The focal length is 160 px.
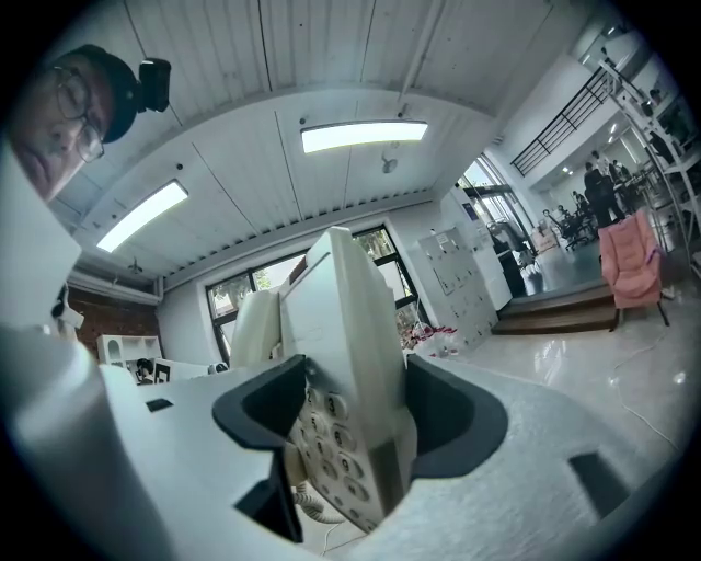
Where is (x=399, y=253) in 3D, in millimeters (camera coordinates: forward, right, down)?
(3148, 938, -461)

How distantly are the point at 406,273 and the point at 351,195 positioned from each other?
1.74 m

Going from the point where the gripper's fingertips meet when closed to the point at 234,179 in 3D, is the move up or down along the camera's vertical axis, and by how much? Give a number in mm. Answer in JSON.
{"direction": "up", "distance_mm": 1103}

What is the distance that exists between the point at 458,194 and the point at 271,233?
14.324 ft

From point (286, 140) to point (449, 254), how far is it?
2.66 metres

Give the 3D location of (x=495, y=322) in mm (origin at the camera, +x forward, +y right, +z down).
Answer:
(2200, 2404, 757)

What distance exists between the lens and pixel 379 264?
3.10 meters

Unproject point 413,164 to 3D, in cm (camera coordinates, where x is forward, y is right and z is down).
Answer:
(230.1, 101.0, -182.2)

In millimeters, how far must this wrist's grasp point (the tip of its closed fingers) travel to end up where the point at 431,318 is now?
3066

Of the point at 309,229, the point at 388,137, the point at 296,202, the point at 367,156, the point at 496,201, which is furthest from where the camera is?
the point at 496,201

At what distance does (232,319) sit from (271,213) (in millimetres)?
1996

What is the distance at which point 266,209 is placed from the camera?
81.94 inches

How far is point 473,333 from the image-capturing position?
2.11 m

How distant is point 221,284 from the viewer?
106.38 inches

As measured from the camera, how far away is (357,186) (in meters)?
2.40

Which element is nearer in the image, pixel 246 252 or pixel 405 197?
pixel 246 252

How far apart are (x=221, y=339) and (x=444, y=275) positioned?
3919mm

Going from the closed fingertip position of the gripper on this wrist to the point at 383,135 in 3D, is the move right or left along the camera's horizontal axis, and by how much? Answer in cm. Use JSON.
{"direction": "right", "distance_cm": 30.8}

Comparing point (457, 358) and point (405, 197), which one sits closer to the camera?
point (457, 358)

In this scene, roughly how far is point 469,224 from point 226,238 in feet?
15.87

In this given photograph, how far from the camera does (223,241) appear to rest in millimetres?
2228

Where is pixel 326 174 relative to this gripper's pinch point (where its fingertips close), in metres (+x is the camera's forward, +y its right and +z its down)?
(1.841, -0.307, -1.385)

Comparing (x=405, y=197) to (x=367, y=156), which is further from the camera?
(x=405, y=197)

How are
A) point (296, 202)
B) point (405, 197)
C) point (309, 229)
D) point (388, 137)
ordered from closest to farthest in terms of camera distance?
point (388, 137) → point (296, 202) → point (309, 229) → point (405, 197)

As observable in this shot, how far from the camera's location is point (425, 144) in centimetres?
190.9

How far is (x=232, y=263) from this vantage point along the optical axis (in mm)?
2491

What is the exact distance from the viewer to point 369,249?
10.476 feet
